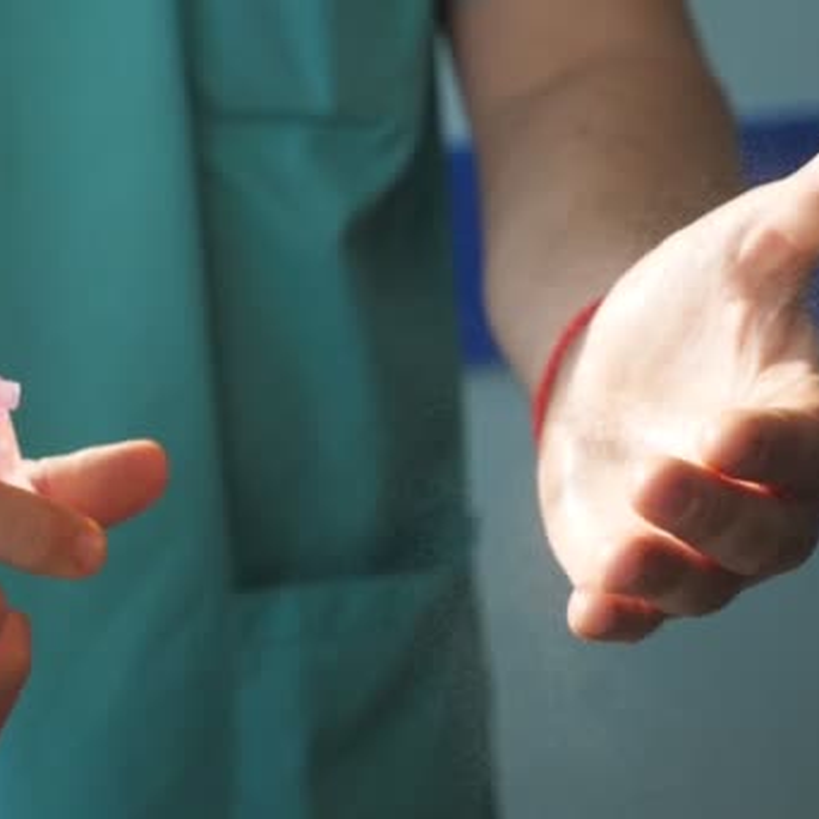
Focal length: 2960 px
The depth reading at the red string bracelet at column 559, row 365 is 108.2 cm.
